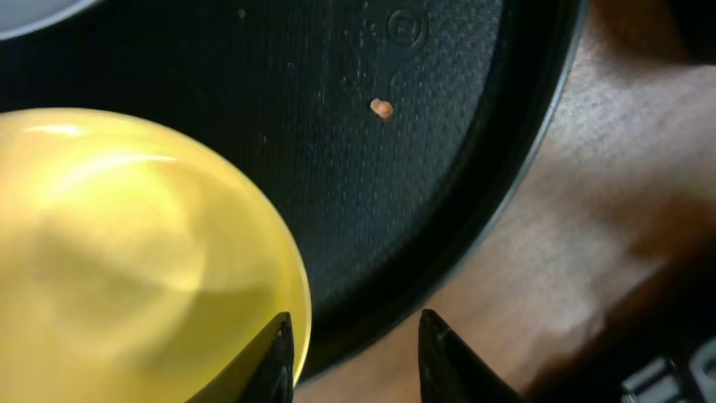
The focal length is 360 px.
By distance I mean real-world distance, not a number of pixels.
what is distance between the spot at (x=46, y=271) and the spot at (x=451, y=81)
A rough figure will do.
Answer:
171 mm
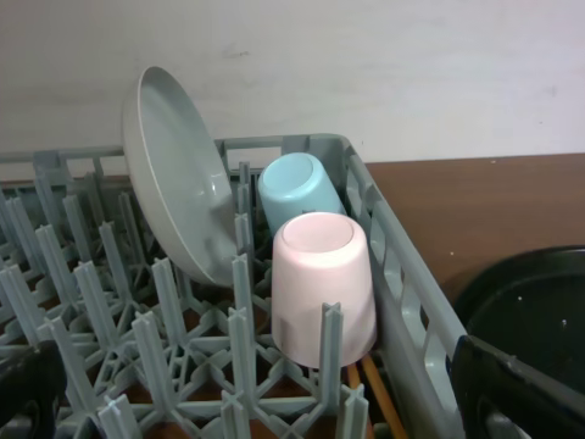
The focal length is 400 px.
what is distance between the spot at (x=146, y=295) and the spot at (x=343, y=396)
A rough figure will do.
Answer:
195 mm
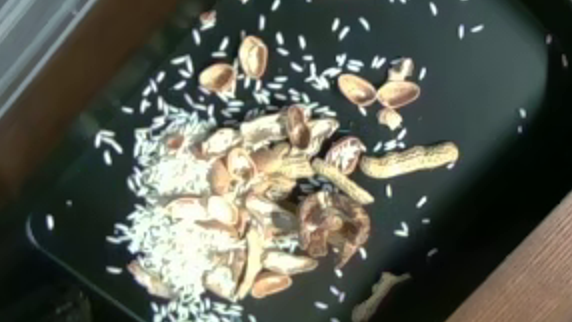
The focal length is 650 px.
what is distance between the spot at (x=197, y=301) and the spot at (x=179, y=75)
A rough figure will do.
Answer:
117 mm
